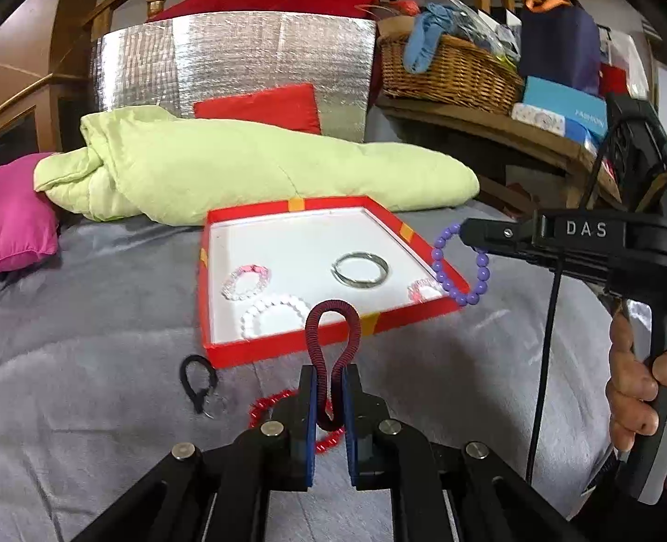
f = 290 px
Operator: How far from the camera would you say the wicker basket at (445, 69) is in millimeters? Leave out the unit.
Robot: 596
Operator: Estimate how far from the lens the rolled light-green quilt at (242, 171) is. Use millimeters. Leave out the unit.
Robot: 392
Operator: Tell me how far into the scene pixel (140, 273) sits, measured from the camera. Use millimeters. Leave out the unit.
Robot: 312
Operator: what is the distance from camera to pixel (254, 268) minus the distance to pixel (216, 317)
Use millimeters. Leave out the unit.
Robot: 61
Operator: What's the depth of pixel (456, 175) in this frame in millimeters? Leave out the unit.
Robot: 524
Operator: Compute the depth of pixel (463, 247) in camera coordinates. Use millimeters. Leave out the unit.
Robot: 428
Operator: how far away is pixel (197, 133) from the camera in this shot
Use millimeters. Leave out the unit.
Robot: 367
